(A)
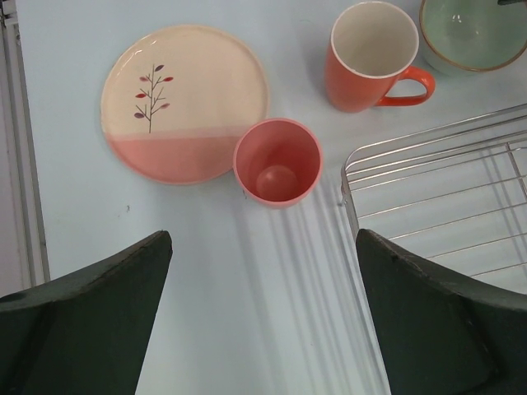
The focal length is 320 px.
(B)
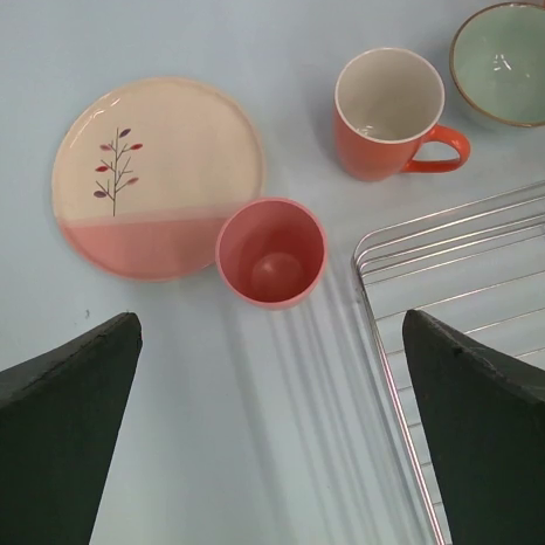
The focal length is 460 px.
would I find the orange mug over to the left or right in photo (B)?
right
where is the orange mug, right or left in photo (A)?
right
